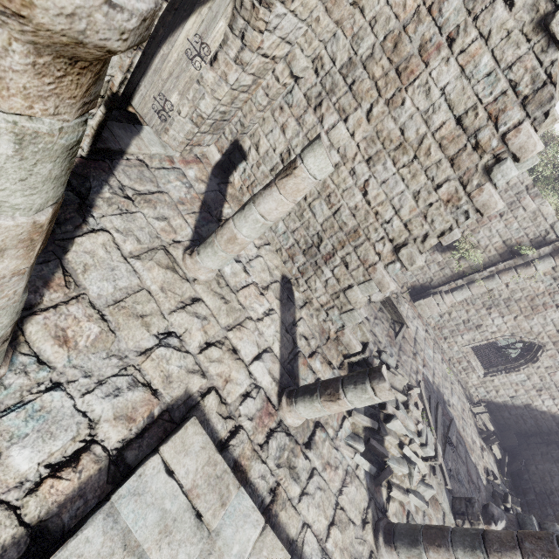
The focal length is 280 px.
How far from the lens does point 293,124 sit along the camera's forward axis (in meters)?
6.56

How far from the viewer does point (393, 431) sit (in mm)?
7172

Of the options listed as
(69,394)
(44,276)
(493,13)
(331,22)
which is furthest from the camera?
(331,22)

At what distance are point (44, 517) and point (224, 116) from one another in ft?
24.0

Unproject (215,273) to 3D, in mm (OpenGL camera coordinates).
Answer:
(-1314, 116, -5719)

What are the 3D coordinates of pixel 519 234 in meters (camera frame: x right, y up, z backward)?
(11.00, 2.06, -12.82)

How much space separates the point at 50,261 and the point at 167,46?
15.4 feet

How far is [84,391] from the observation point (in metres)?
3.48

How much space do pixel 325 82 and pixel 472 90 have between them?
279 centimetres

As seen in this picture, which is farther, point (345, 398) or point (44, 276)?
point (345, 398)

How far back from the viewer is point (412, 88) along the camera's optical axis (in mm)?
5355

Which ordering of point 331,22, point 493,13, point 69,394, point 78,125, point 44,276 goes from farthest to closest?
point 331,22, point 493,13, point 44,276, point 69,394, point 78,125

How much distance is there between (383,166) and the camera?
5949 mm

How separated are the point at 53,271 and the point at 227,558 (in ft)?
14.3

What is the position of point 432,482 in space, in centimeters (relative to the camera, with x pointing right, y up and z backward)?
(441, -585, -805)

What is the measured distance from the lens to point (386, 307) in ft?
39.1

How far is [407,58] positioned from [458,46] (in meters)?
0.81

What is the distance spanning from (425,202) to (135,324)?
591cm

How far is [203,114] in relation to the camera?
236 inches

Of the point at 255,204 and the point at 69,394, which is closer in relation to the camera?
the point at 69,394

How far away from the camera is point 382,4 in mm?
5203

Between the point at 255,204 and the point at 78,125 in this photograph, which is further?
the point at 255,204

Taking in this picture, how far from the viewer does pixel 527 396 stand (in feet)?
48.4
